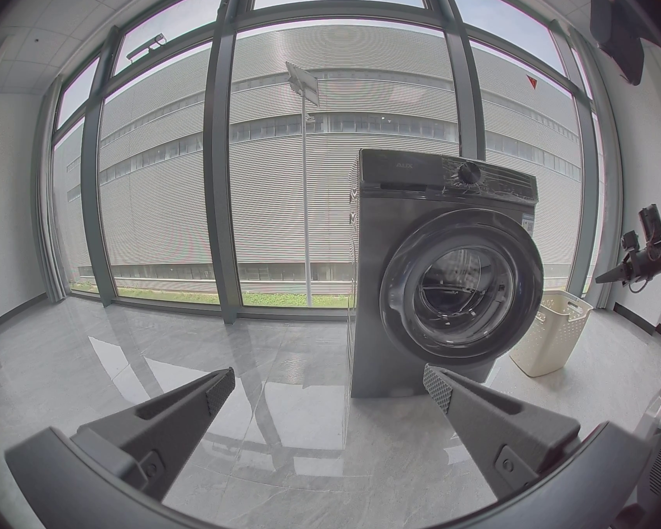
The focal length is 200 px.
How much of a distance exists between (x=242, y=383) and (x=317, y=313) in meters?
0.62

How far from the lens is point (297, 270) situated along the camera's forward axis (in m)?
1.23

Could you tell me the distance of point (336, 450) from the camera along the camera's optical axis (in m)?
0.48

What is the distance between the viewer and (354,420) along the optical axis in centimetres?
58.8

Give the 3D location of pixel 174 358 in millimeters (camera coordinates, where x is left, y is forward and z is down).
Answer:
(798, 808, 483)

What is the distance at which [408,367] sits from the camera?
0.62 metres

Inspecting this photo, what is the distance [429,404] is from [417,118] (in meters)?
1.42

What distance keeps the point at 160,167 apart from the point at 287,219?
1.02m

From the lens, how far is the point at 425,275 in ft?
1.81

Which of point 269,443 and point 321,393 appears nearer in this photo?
point 269,443

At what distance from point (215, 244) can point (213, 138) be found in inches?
23.36

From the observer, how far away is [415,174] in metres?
0.45

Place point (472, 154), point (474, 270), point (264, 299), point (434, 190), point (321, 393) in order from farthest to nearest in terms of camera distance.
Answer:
1. point (264, 299)
2. point (472, 154)
3. point (321, 393)
4. point (474, 270)
5. point (434, 190)

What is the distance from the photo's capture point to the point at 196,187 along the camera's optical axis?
1092mm

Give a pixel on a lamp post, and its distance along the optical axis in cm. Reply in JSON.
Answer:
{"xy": [305, 204], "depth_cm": 112.1}

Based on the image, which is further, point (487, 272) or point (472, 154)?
point (472, 154)

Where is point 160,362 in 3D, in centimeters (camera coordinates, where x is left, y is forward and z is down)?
(86.2, 76.4, 49.7)

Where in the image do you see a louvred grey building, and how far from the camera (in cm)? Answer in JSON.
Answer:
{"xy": [161, 196], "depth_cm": 110.5}

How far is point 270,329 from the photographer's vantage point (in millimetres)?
1139
